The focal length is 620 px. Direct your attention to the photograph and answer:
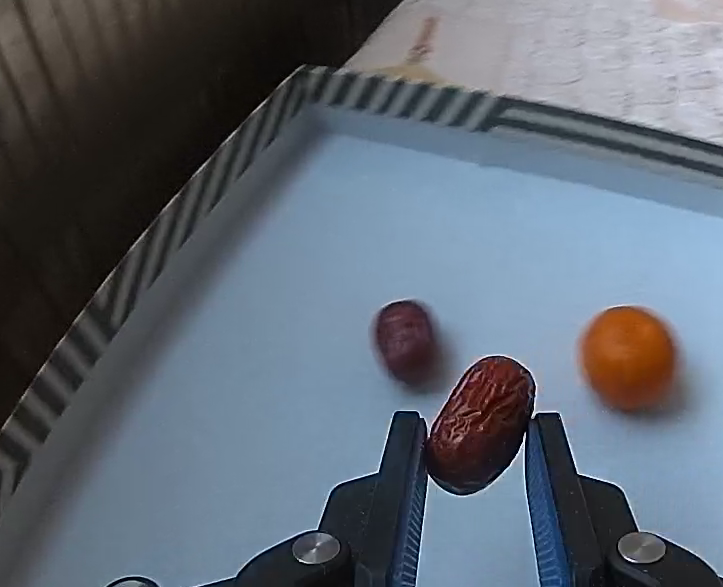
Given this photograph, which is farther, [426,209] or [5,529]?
[426,209]

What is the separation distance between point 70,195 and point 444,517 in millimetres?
265

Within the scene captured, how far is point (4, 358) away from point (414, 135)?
9.34 inches

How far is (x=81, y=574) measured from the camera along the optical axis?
17.0 cm

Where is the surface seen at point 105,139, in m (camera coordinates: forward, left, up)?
(0.333, 0.153, 0.088)

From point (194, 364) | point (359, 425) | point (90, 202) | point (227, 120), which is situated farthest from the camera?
point (227, 120)

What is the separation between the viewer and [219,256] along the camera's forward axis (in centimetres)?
24.6

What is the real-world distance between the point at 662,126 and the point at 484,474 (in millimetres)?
237

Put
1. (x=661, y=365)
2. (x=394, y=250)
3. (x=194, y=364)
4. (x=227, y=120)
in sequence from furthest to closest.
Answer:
(x=227, y=120) → (x=394, y=250) → (x=194, y=364) → (x=661, y=365)

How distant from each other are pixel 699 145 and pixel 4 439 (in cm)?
27.0

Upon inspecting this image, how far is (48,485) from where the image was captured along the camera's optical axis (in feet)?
0.61

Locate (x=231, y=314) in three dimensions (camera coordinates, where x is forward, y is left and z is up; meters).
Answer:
(0.228, 0.049, -0.008)

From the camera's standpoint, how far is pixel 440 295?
0.725 feet

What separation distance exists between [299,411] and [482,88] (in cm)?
20.4

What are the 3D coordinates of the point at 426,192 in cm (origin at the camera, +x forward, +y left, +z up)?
(25.6, -2.7, 4.3)

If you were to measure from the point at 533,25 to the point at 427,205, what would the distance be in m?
0.19

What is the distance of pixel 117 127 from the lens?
13.39 inches

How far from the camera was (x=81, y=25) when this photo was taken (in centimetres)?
29.0

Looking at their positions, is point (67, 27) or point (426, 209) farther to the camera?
point (67, 27)

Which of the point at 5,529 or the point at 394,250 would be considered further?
the point at 394,250

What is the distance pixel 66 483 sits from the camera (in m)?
0.19

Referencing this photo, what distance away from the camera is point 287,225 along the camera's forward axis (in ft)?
0.83

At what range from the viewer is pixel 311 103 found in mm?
282
